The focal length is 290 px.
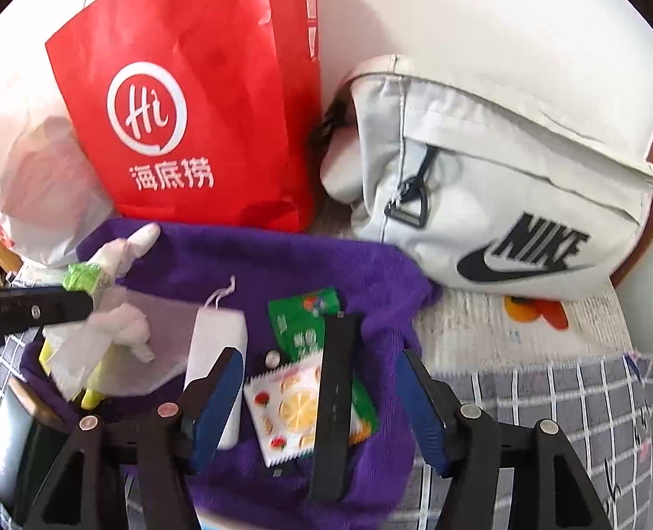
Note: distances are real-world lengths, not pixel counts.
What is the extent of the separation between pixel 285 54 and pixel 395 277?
17.5 centimetres

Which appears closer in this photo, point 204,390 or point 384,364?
point 204,390

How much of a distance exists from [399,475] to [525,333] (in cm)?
17.3

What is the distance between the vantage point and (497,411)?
167mm

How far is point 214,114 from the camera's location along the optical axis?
0.562 ft

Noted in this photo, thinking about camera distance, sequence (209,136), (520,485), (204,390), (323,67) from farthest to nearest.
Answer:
(323,67) → (209,136) → (204,390) → (520,485)

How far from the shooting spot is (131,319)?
0.577ft

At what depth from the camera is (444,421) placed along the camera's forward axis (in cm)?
6.6

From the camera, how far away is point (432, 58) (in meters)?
0.217

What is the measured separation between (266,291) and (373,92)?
6.97 inches

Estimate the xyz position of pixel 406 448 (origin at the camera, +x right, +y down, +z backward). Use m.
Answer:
(0.046, 0.103, -0.135)

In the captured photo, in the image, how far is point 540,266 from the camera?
190 millimetres

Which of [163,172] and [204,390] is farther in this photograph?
[163,172]

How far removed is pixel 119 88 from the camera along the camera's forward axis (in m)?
0.150

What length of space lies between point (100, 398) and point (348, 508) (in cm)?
18.7

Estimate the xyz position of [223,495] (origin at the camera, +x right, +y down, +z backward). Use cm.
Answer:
(-6.1, 13.8, -12.4)

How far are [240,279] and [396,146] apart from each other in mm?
170

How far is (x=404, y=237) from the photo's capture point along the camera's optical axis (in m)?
0.215

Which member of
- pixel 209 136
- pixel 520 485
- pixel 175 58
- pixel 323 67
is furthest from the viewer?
pixel 323 67

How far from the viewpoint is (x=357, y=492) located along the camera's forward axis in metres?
0.121

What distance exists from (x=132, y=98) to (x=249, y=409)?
25.0 centimetres

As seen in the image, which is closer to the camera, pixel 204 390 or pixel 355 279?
pixel 204 390

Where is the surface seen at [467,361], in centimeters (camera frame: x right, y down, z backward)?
(11.0, 7.4, -19.6)
